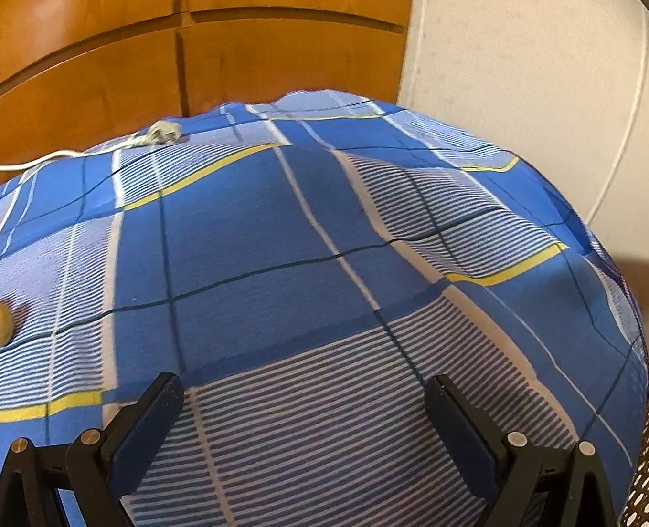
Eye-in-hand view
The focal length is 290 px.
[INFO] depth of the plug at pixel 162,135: 26.0 centimetres
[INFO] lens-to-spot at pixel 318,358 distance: 12.2 centimetres
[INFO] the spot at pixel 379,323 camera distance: 13.9 centimetres
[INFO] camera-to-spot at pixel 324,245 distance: 17.6 centimetres
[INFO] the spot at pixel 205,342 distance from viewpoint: 12.1 centimetres
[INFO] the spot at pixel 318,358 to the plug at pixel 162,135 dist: 28.4 centimetres
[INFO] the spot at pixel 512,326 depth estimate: 12.5 centimetres
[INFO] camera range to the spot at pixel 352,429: 9.9 centimetres
